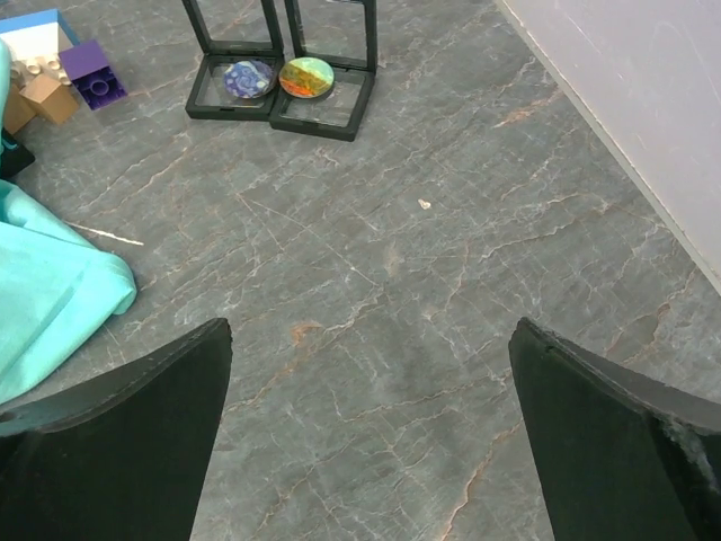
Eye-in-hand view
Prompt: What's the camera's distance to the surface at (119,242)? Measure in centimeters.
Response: Roughly 34.6 cm.

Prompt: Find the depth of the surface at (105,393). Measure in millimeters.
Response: Roughly 89 mm.

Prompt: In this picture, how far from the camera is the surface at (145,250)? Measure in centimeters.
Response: Roughly 34.2 cm.

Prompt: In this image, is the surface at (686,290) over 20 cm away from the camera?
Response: Yes.

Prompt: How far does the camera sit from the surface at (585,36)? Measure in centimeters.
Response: Roughly 39.9 cm.

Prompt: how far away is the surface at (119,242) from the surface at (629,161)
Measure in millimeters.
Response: Roughly 397 mm.

